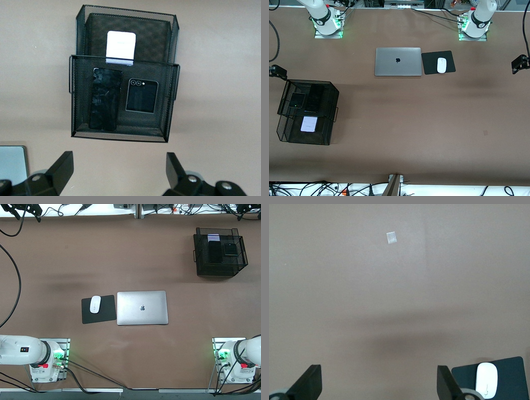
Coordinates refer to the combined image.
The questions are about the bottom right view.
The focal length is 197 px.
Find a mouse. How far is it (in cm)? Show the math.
Pixel: (486, 380)
Opposite edges: (476, 380), (497, 381)
Apparent size = √((497 - 476)² + (381 - 380)²) = 21 px
Actual size ≈ 5.9 cm
Distance = focal length · actual size / apparent size = 197 · 5.9 / 21 = 55.3 cm
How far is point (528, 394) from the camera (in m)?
0.571
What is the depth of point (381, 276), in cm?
56.6
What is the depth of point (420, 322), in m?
0.573
